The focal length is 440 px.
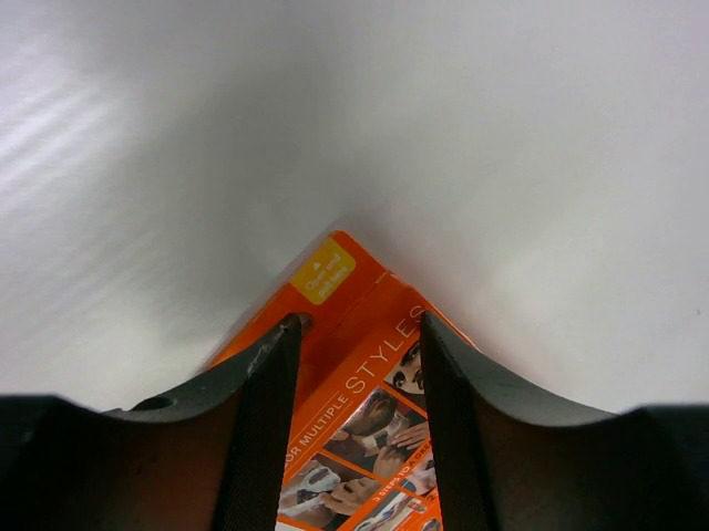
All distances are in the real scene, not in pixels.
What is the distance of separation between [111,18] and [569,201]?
0.18 m

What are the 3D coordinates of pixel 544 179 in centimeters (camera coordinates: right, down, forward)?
(7.7, -3.7, 18.1)

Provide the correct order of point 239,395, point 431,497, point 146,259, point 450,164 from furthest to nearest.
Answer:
point 431,497 > point 450,164 > point 146,259 > point 239,395

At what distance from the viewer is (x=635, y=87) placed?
0.18 m

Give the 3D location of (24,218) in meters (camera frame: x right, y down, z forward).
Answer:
(-0.089, -0.013, 0.113)

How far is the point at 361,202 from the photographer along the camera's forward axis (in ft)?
0.49

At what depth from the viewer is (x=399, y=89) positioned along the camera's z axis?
141mm

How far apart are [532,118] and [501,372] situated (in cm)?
11.4

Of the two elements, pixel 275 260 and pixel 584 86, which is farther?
pixel 584 86

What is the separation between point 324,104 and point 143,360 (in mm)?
101

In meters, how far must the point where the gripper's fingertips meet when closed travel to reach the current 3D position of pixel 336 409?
0.03

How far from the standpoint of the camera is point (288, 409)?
0.12 meters

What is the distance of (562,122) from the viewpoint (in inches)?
6.80

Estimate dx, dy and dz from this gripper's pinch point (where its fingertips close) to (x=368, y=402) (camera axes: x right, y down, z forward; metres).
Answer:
(0.004, 0.029, 0.005)

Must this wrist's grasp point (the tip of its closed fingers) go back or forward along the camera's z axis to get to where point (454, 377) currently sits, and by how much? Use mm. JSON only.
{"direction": "back", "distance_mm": 58}

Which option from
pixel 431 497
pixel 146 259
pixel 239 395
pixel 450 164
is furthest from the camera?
pixel 431 497

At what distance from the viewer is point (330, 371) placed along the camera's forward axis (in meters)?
0.15

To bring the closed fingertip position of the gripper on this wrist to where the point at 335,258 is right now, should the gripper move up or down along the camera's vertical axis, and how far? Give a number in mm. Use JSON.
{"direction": "up", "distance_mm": 22}

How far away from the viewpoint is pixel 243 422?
0.261 ft

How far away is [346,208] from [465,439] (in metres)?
0.09

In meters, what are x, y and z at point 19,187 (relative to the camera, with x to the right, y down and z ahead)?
(-0.088, -0.021, 0.110)

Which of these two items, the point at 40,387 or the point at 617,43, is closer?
the point at 40,387

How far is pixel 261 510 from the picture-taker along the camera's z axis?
9.4 centimetres

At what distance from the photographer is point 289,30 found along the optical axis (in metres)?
0.12

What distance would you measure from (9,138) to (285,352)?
0.09 meters

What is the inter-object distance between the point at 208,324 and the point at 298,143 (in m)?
0.07

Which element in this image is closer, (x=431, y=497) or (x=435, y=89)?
(x=435, y=89)
